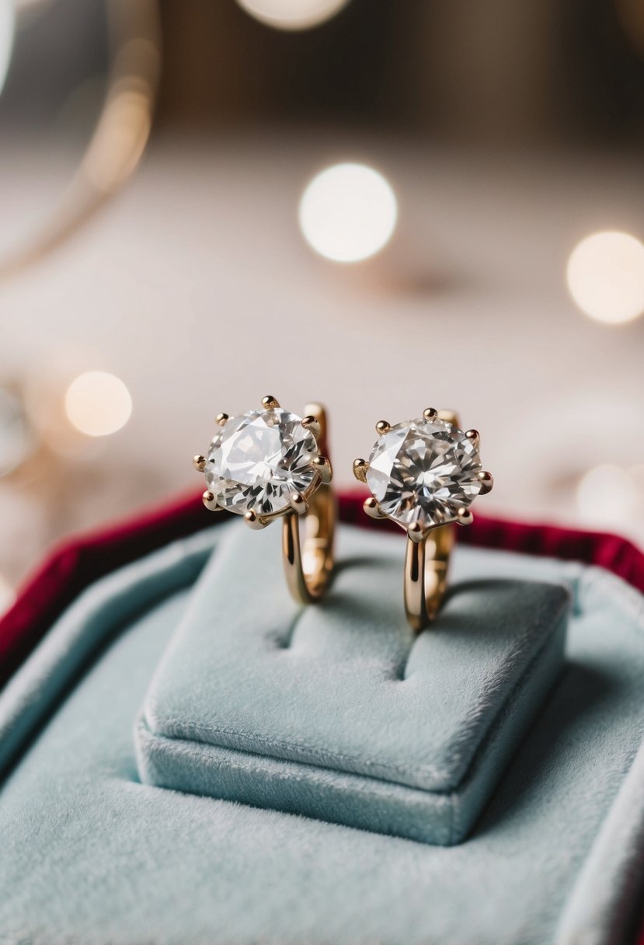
<question>Could you estimate how far the light blue velvet cushion at pixel (347, 691) is from the camera?</question>
<answer>119 millimetres.</answer>
